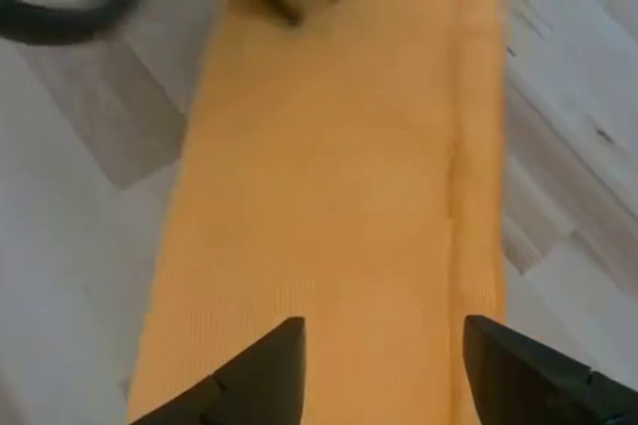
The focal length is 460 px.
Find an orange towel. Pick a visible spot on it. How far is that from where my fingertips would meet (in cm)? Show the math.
Where the fingertips would meet: at (384, 331), depth: about 10.9 cm
Orange towel: at (328, 238), depth: about 21.3 cm
Ahead = object depth - fingertip depth = 21.3 - 10.9 = 10.4 cm
Right of the fingertips: about -1.6 cm
Down from the fingertips: about -2.6 cm
Straight-line distance = sqrt(ahead^2 + right^2 + down^2) = sqrt(10.4^2 + (-1.6)^2 + (-2.6)^2) = 10.8 cm
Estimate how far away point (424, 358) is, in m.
0.202
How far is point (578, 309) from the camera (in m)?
0.225
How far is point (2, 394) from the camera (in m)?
0.175
